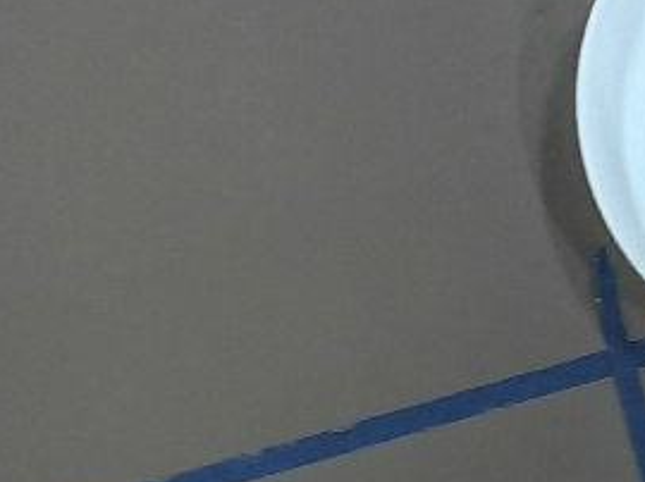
Query: Estimate how far from the lens the spot at 103,25 is. (Unit: millimetres) Tell me briefly.
Result: Measured from the camera, the spot at 103,25 is 397mm away.
Query: Tell me how far into the scene the spot at 256,27 sits, measured from the camera. (Unit: millimetres) Tell me briefly.
Result: From the lens, the spot at 256,27 is about 398mm away.
Query: Estimate the distance from the camera to the spot at 223,130. (Unit: millimetres) Answer in a sentence.
Result: From the viewpoint of this photo, the spot at 223,130 is 395mm away.
Query: What is the Euclidean distance between the spot at 163,473 and the spot at 562,177 (millimetres)? Answer in a sentence.
Result: The 3D distance between the spot at 163,473 and the spot at 562,177 comes to 174mm.
Query: Is the spot at 600,292 nearer than 500mm to the camera or not? (Y/N)
Result: Y
